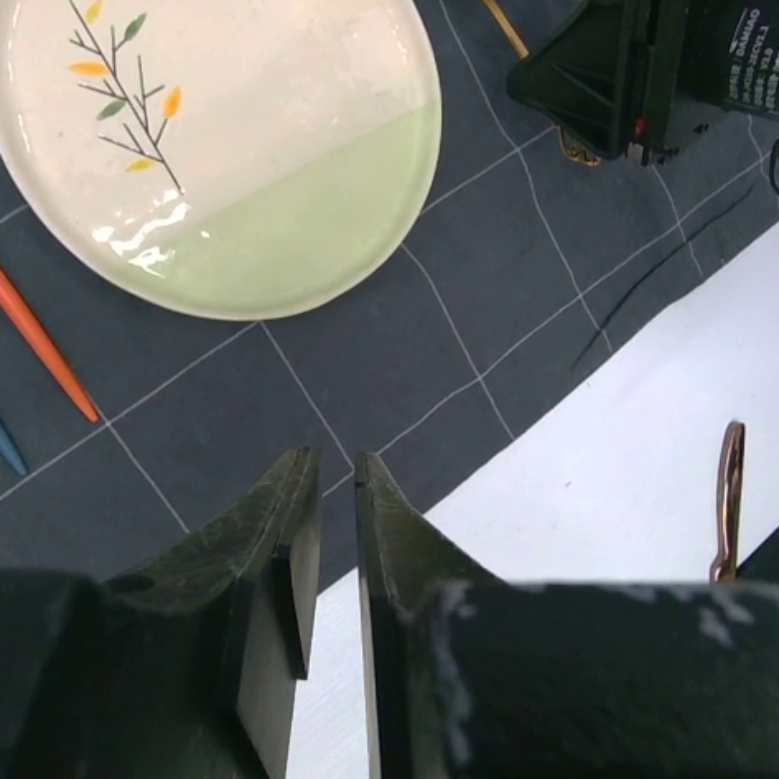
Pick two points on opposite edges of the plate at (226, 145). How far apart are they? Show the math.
Actual span ≈ 20.3 cm
Opposite edges: (0, 153), (437, 153)
Span in pixels = 437 - 0 = 437 px
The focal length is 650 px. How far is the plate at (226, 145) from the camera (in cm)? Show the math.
Depth = focal length · actual span / span in pixels = 650 · 20.3 / 437 = 30.2 cm
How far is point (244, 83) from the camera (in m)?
0.302
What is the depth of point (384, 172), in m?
0.330
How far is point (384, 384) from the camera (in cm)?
34.6
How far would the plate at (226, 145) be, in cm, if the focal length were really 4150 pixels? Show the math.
Depth = focal length · actual span / span in pixels = 4150 · 20.3 / 437 = 192.8 cm
